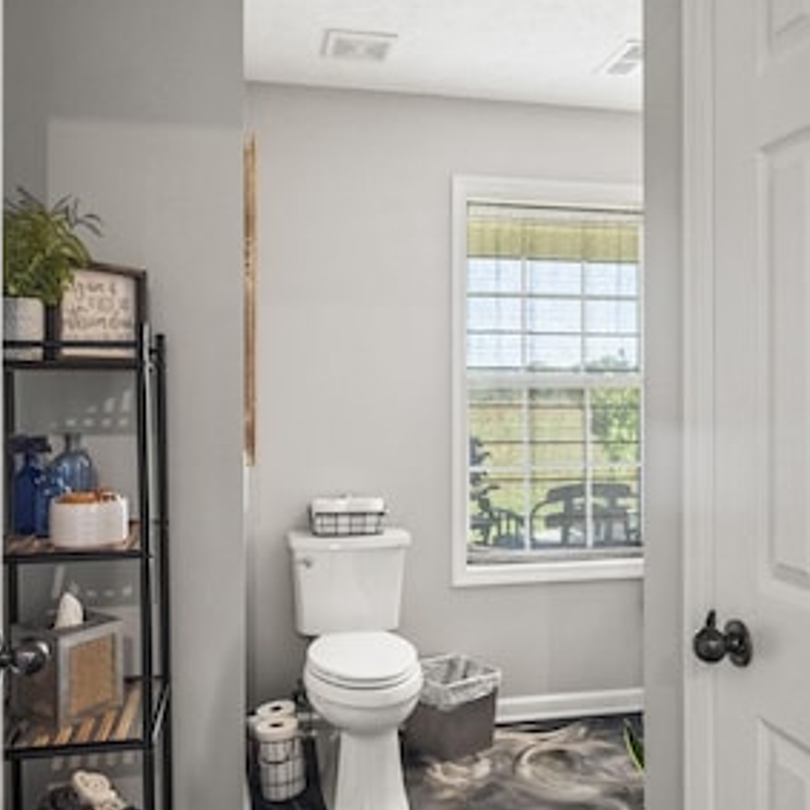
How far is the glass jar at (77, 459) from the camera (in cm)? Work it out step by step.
Endpoints: (74, 433), (74, 492)
Physical size: about 11.9 cm
Size in pixels = 492 - 433 = 59 px
Focal length: about 910 px
Distance = focal length * physical size / size in pixels = 910 * 11.9 / 59 = 183.5 cm
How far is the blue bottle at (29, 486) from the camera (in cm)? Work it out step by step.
Endpoints: (31, 436), (25, 536)
Physical size: about 19.9 cm
Size in pixels = sqrt((31 - 25)^2 + (536 - 436)^2) = 100 px
Distance = focal length * physical size / size in pixels = 910 * 19.9 / 100 = 181.1 cm
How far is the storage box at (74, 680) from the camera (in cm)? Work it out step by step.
Endpoints: (57, 629), (57, 732)
Physical size: about 19.8 cm
Size in pixels = 732 - 629 = 103 px
Distance = focal length * physical size / size in pixels = 910 * 19.8 / 103 = 174.9 cm
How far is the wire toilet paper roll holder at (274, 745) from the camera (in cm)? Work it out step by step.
Endpoints: (271, 701), (286, 802)
Physical size: about 33.0 cm
Size in pixels = sqrt((286 - 271)^2 + (802 - 701)^2) = 102 px
Distance = focal length * physical size / size in pixels = 910 * 33.0 / 102 = 294.4 cm
